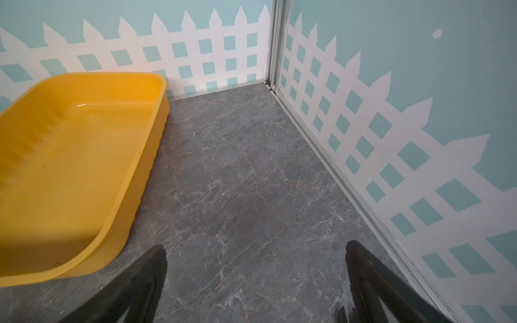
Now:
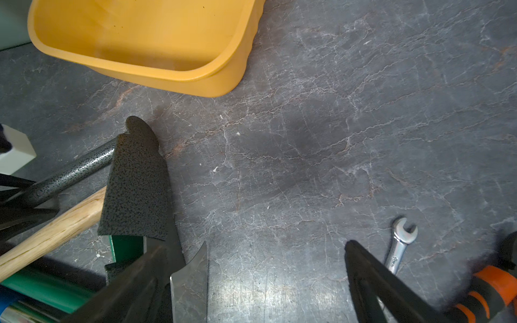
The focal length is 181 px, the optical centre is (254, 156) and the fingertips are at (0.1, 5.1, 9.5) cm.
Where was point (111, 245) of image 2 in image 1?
out of view
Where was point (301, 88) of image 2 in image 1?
[180, 238]
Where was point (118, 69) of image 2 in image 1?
out of view
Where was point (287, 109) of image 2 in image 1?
[169, 260]
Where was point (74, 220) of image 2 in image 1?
out of view
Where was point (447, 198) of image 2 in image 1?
[298, 298]
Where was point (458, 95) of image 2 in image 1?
[282, 216]
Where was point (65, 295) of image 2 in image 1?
out of view
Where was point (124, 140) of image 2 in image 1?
out of view
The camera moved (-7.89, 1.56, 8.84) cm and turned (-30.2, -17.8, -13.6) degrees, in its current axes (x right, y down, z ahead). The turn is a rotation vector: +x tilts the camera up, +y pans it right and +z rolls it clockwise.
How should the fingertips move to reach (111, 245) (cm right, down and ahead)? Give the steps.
Same point in image 1: out of view, so can't triangulate
Estimated depth ≈ 15.6 cm
Right of the camera ≈ -12.3 cm
Down from the camera ≈ 7.2 cm
From the fingertips = (right, down, depth) - fingertips = (-12.3, 7.2, 15.6) - (0.1, 5.1, 9.5) = (-12.4, 2.1, 6.1) cm
Is that point where the fingertips would close? no
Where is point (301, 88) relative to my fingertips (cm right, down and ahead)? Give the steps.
Same point in image 1: (180, 238)
Lens distortion: small
Corrected for the turn = (180, 238) rotated by (30.2, 17.8, 13.6) degrees = (239, 125)
Shift in x = 239 - 301 = -62 px
Pixels from centre = 239 - 254 = -15 px
Depth = (focal length * move right - pixels from centre * move ahead) / shift = (181 * (-7.89) - (-15) * 8.84) / (-62) = (-1428.09 - (-132.6)) / (-62) = -1295.49 / (-62) = 20.9 cm
Right of the camera ≈ 5.5 cm
Down from the camera ≈ -7.3 cm
From the fingertips = (right, down, depth) - fingertips = (5.5, -7.3, 20.9) - (0.1, 5.1, 9.5) = (5.4, -12.4, 11.4) cm
Is that point where the fingertips would close? no
